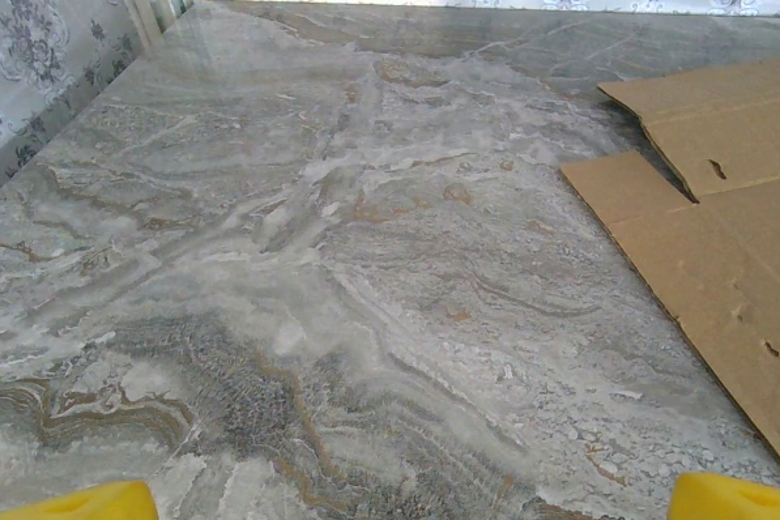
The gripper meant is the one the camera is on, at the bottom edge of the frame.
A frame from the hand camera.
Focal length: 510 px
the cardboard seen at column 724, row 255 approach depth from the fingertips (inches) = 5.4
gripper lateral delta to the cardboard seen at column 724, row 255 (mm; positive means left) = -134
